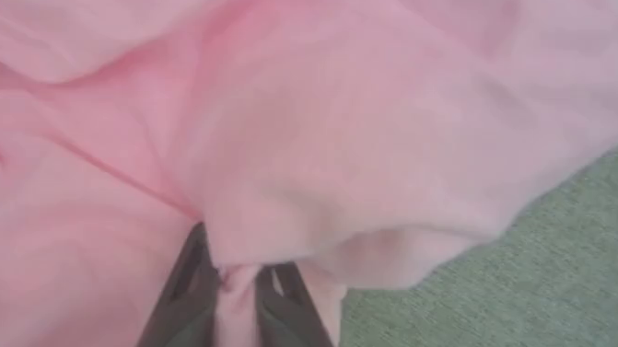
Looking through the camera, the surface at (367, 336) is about 15.3 centimetres away.
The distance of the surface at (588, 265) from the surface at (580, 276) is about 0.5 centimetres.
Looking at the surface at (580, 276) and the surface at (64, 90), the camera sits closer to the surface at (64, 90).
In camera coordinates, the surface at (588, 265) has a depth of 17.0 centimetres.
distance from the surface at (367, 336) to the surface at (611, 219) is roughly 9.2 centimetres
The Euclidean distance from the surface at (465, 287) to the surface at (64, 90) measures 14.2 centimetres.
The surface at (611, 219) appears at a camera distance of 17.4 centimetres.
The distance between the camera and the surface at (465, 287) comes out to 16.1 centimetres.
